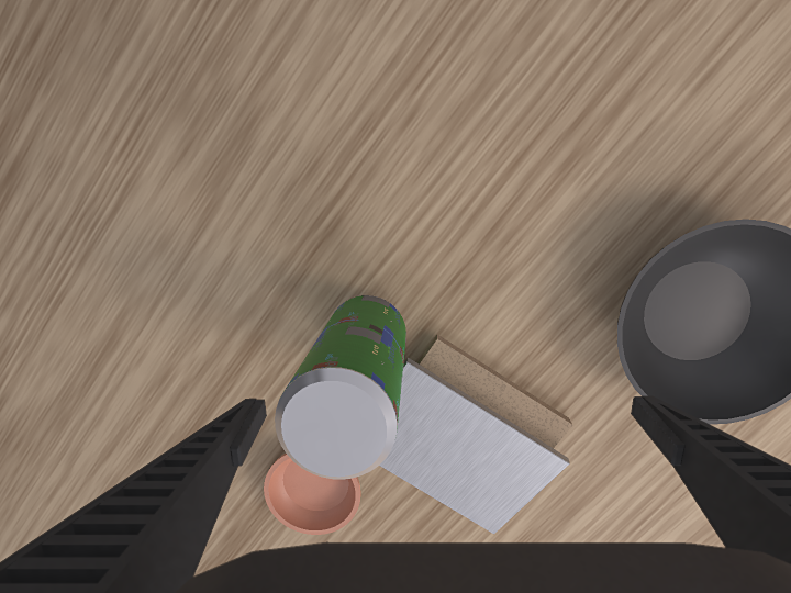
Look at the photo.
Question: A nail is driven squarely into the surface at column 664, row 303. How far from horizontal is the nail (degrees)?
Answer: 90 degrees

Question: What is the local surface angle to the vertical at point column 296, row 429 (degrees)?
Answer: 90 degrees

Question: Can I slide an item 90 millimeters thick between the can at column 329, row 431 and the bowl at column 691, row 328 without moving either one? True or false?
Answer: true

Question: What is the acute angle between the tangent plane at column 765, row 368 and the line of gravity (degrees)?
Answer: 39 degrees

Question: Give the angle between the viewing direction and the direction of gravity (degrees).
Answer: 14 degrees

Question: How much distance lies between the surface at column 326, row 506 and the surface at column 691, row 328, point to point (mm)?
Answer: 287 millimeters

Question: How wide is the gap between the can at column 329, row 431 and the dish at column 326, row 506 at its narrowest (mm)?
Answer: 64 millimeters

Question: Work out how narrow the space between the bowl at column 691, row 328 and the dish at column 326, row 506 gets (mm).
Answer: 193 millimeters

